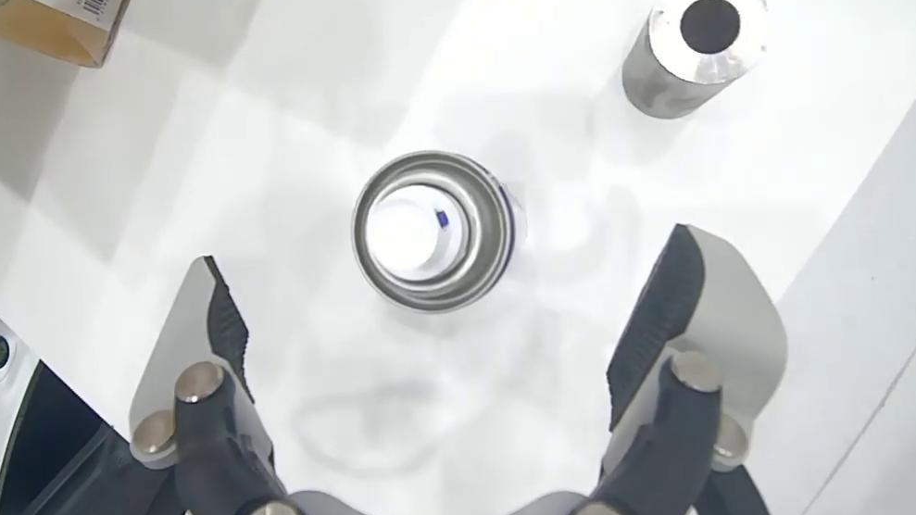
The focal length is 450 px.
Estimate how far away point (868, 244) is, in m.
0.680
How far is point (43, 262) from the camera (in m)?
0.267
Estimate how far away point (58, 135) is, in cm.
26.3
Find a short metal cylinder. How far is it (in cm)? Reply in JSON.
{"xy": [703, 34], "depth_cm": 14.0}
